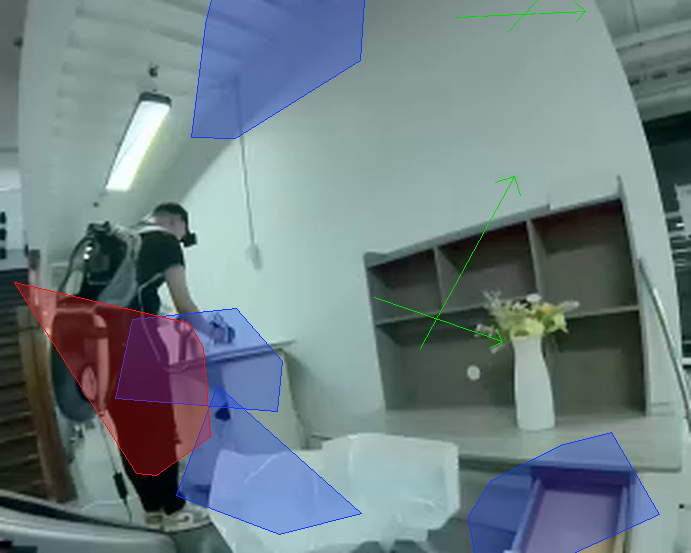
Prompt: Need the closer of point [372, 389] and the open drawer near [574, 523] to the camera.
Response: the open drawer near [574, 523]

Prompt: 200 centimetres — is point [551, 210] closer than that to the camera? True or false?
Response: true

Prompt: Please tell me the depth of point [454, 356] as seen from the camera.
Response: approx. 121.5 centimetres

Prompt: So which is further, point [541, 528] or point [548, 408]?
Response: point [548, 408]

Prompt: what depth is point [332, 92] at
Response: approx. 179.4 centimetres

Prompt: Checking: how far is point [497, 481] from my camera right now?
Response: approx. 65.8 centimetres

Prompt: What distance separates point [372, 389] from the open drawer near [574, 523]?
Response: approx. 104.6 centimetres

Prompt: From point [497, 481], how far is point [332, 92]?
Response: approx. 183.1 centimetres

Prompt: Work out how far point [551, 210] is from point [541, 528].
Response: approx. 78.7 centimetres

